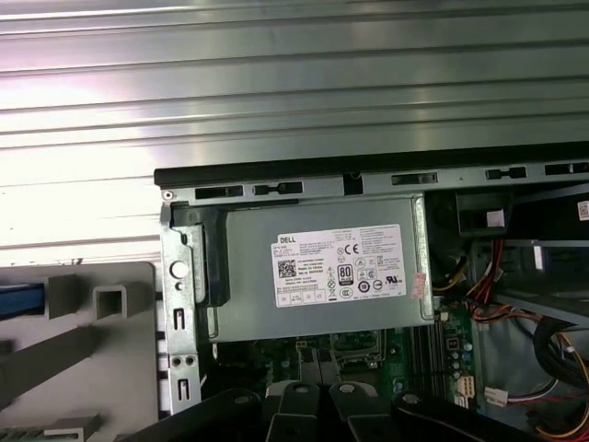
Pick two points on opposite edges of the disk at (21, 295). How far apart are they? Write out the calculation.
Actual span ≈ 2.5 cm
Edge pixels: (21, 284), (23, 315)
Span in the image = √((23 - 21)² + (315 - 284)²) = 31 px
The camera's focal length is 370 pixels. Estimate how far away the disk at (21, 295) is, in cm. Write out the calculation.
Depth = focal length · actual span / span in the image = 370 · 2.5 / 31 = 29.8 cm
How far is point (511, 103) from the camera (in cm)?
38.9
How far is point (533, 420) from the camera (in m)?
0.363
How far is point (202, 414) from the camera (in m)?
0.094
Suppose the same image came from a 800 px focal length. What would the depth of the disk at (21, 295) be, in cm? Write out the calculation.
Depth = focal length · actual span / span in the image = 800 · 2.5 / 31 = 64.5 cm
